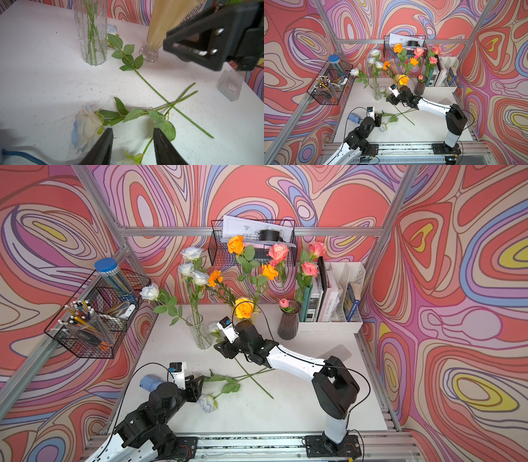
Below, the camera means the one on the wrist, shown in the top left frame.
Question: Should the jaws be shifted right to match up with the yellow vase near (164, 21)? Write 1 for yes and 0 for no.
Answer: 1

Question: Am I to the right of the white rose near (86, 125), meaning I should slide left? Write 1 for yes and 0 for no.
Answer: 1

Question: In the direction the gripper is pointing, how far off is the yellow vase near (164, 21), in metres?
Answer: I'd say 0.251 m.

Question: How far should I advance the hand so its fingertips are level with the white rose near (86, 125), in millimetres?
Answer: Something like 50 mm.

